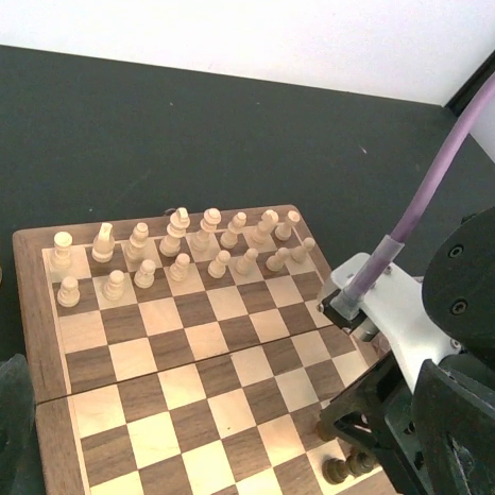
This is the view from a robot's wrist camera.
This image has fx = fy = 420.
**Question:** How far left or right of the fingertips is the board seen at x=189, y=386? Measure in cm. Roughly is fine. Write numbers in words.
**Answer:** Left: three centimetres.

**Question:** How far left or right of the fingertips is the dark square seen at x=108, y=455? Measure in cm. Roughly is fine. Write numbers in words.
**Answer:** Left: eight centimetres.

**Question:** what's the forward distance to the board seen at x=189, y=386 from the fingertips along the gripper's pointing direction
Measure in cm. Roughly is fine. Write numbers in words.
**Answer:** Sixteen centimetres.

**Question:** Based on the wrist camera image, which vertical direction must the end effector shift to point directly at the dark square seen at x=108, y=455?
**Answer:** Down.

